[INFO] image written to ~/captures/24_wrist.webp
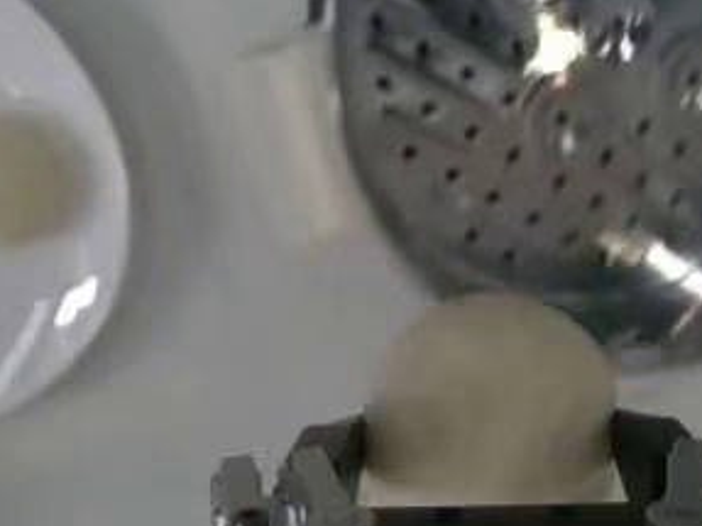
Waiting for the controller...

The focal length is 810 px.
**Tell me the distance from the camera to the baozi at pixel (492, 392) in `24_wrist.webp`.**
23.0 cm

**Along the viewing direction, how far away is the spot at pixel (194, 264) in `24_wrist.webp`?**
55.7 cm

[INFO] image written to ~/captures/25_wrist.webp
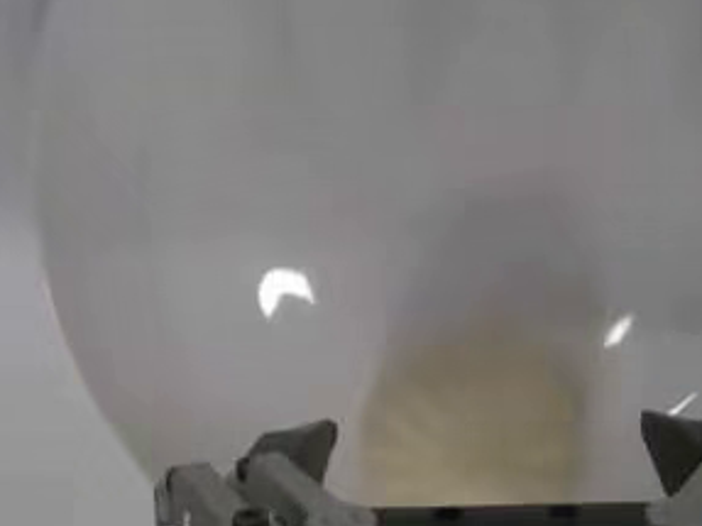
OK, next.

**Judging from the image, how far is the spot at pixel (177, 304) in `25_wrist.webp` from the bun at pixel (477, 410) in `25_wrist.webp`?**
11.2 cm

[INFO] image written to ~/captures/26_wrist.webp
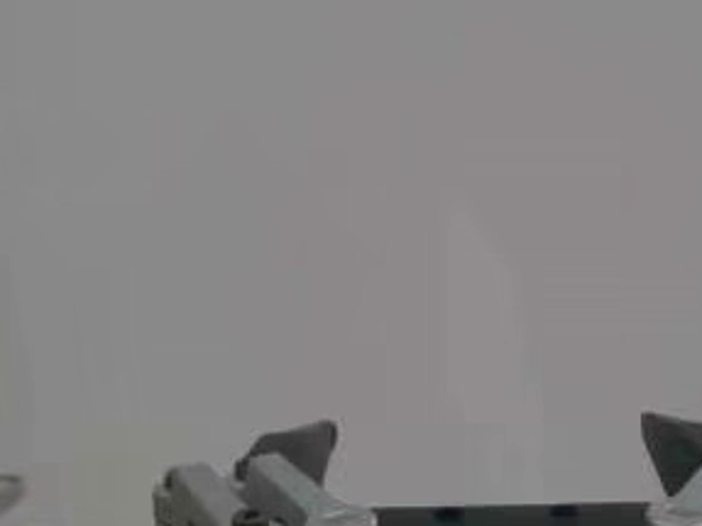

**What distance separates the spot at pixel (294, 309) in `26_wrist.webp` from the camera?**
63.5 cm

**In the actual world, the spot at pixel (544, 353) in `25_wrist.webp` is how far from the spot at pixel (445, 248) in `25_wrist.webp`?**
5.3 cm

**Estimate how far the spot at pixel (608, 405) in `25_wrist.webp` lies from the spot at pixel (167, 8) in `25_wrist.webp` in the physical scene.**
20.5 cm

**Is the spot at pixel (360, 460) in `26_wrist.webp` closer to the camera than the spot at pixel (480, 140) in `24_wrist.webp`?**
No

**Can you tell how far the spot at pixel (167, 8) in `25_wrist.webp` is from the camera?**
27.4 cm

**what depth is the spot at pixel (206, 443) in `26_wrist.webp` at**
63.0 cm

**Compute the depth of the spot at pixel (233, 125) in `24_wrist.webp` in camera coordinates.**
52.7 cm

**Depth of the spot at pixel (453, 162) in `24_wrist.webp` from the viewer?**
39.4 cm

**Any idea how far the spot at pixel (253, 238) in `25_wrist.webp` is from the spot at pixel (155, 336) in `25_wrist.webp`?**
4.7 cm

